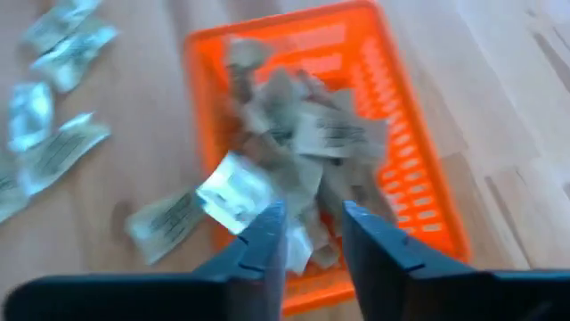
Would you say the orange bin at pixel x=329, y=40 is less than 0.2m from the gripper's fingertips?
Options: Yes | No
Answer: Yes
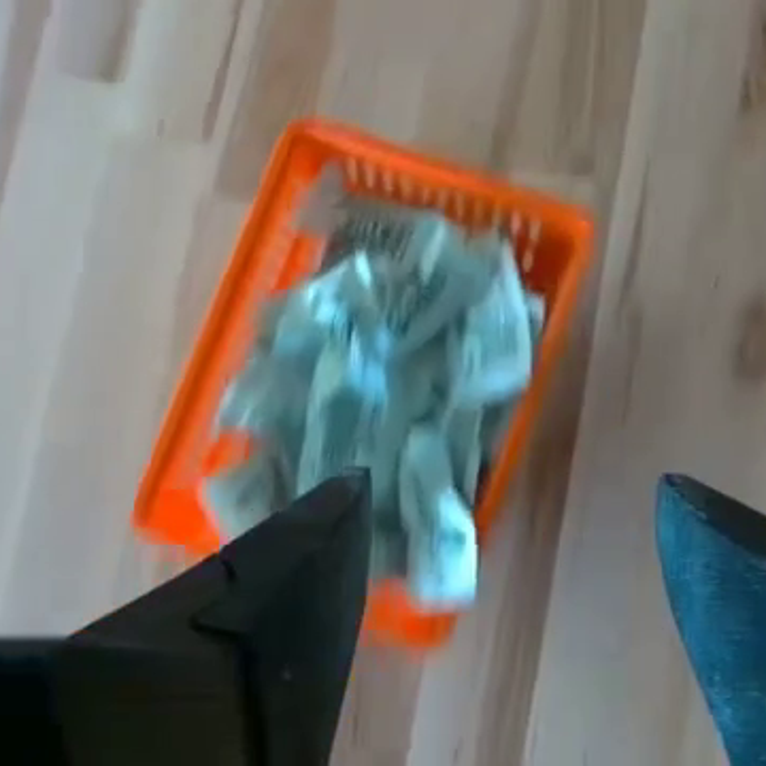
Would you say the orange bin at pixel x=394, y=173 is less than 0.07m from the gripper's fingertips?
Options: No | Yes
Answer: No
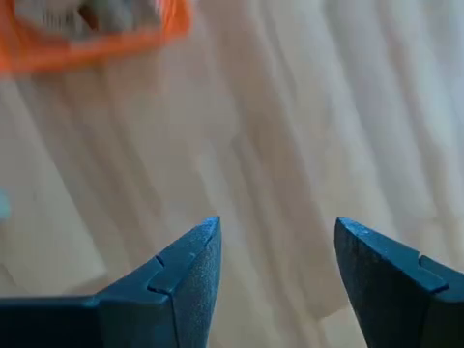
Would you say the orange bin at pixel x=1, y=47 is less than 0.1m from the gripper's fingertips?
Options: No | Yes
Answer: No
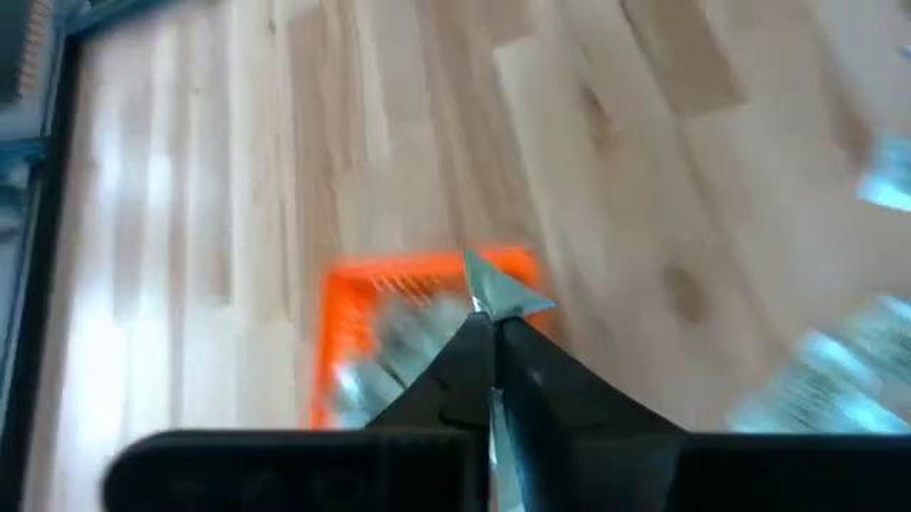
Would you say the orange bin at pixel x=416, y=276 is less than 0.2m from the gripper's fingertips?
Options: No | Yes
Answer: Yes
